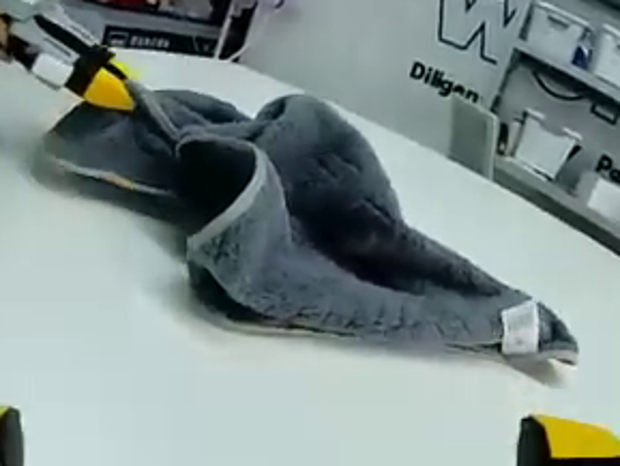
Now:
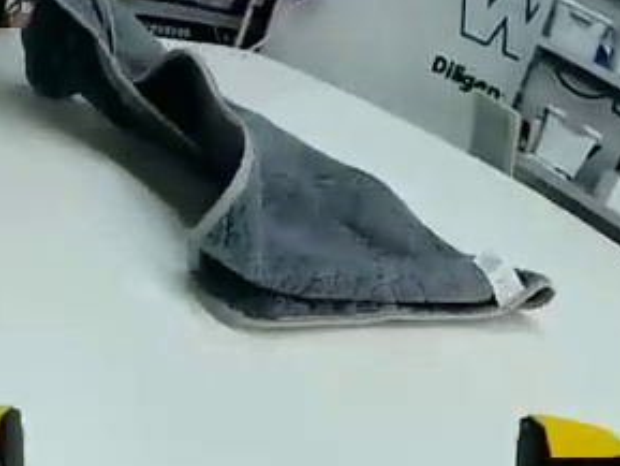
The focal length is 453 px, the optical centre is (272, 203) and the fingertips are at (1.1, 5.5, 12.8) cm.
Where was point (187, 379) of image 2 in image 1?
[188, 388]
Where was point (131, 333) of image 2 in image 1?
[132, 345]
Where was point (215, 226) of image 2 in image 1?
[207, 243]
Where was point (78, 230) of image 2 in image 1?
[76, 247]
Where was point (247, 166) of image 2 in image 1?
[252, 192]
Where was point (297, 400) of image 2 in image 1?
[295, 410]
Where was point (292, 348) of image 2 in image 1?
[292, 362]
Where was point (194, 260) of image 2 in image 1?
[189, 274]
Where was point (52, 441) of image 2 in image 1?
[50, 446]
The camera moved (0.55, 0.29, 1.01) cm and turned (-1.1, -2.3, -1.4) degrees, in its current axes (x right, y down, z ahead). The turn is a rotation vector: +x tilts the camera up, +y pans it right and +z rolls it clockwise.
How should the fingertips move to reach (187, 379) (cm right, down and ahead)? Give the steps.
Match in image 1: (188, 388)
Lens distortion: significant, but it mostly cancels in the depth
Corrected for the turn = (188, 388) rotated by (1.1, 2.3, 1.4) degrees = (203, 375)
Disparity in x = 203 - 187 = 16 px
Pixels from centre = 203 - 272 = -69 px
Depth = (focal length * move right - pixels from centre * move ahead) / disparity = (453 * 0.55 - (-69) * 1.01) / 16 = (249.15 - (-69.69)) / 16 = 318.84 / 16 = 19.9 cm
Right of the camera ~ -4.0 cm
Down from the camera ~ 8.3 cm
From the fingertips = (right, down, depth) - fingertips = (-4.0, 8.3, 19.9) - (1.1, 5.5, 12.8) = (-5.1, 2.8, 7.1) cm
Would closing now pinch that exact spot? no
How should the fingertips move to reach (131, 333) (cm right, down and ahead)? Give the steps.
Match in image 1: (132, 345)
Lens distortion: significant, but it mostly cancels in the depth
Corrected for the turn = (132, 345) rotated by (1.1, 2.3, 1.4) degrees = (149, 331)
Disparity in x = 149 - 131 = 18 px
Pixels from centre = 149 - 272 = -123 px
Depth = (focal length * move right - pixels from centre * move ahead) / disparity = (453 * 0.55 - (-123) * 1.01) / 18 = (249.15 - (-124.23)) / 18 = 373.38 / 18 = 20.7 cm
Right of the camera ~ -6.8 cm
Down from the camera ~ 6.4 cm
From the fingertips = (right, down, depth) - fingertips = (-6.8, 6.4, 20.7) - (1.1, 5.5, 12.8) = (-7.9, 0.9, 7.9) cm
Would closing now pinch that exact spot? no
